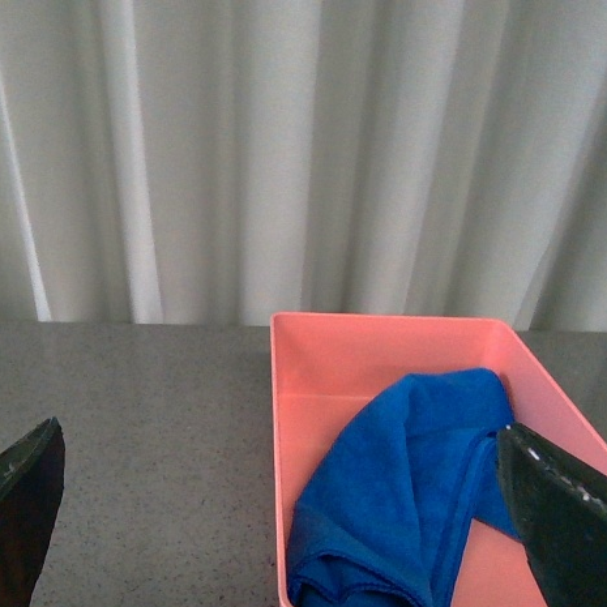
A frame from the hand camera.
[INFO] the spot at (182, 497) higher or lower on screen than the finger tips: lower
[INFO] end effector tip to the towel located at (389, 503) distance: 14.2 inches
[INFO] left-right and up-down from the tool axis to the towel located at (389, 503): right: 4.7 inches; down: 10.5 inches
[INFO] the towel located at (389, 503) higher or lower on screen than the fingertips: lower
